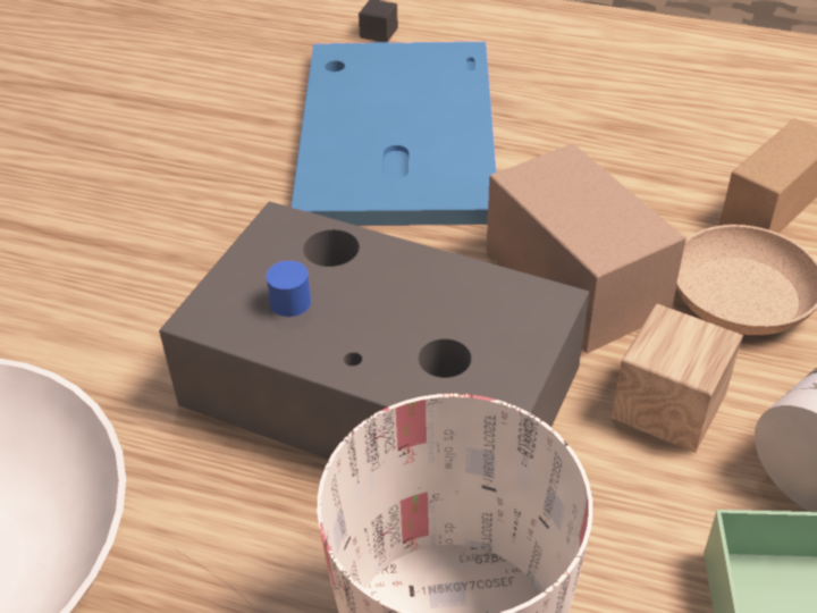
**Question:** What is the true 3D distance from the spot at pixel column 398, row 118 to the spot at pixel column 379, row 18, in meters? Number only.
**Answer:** 0.119

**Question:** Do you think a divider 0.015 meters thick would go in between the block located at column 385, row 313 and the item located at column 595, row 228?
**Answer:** Nope.

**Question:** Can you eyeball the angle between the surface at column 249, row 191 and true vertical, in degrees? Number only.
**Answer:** 90

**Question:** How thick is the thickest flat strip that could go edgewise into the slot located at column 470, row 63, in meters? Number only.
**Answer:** 0.006

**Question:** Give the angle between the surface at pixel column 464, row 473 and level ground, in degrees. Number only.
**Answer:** 86

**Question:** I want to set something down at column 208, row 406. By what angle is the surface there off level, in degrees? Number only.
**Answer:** 90

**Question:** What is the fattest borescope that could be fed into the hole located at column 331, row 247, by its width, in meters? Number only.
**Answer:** 0.030

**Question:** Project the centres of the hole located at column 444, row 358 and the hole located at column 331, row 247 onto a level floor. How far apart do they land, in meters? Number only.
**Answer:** 0.099

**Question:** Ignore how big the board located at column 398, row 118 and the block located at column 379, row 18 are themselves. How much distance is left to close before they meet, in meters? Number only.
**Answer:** 0.018

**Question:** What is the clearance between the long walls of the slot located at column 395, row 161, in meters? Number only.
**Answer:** 0.017

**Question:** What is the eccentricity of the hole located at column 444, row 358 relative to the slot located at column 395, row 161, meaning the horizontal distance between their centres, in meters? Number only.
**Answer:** 0.214

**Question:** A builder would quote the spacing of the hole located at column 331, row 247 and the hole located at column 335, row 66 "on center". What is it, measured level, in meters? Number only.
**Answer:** 0.248

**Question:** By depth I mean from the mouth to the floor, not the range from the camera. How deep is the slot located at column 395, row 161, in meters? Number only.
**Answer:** 0.005

